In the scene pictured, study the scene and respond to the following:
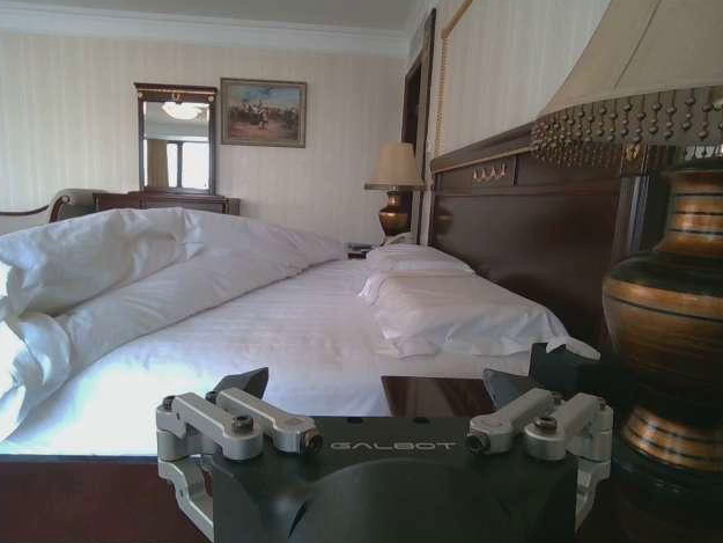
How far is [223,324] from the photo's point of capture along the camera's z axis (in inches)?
48.02

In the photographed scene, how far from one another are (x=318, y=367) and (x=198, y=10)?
13.262ft

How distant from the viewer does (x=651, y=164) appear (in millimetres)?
865

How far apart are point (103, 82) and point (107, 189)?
969mm

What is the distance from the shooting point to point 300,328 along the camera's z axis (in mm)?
1210

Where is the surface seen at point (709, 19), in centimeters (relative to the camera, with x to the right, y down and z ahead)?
(30.3, -22.0, 39.8)

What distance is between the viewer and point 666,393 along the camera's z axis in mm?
522

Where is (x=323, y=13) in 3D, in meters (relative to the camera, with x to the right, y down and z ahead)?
(-0.325, -2.199, 3.838)

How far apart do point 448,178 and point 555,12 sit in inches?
42.62

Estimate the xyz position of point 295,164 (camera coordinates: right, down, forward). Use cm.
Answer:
(-63.4, -102.2, 435.2)

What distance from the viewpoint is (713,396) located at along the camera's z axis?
486 millimetres

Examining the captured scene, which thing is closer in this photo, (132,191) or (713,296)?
(713,296)

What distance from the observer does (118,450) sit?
3.004 ft

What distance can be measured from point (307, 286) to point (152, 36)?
141.01 inches

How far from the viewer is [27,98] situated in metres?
4.092

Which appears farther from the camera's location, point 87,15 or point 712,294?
point 87,15

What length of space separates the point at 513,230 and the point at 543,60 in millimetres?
554

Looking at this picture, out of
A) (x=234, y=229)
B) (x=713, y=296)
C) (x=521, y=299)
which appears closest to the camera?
(x=713, y=296)

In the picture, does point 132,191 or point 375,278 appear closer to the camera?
point 375,278

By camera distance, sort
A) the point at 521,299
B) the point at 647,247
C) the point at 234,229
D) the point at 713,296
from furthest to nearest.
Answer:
the point at 234,229 → the point at 521,299 → the point at 647,247 → the point at 713,296

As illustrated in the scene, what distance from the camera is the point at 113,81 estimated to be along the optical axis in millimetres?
4115

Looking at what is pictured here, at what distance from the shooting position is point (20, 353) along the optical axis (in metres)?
0.808

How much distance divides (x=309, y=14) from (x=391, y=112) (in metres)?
1.111
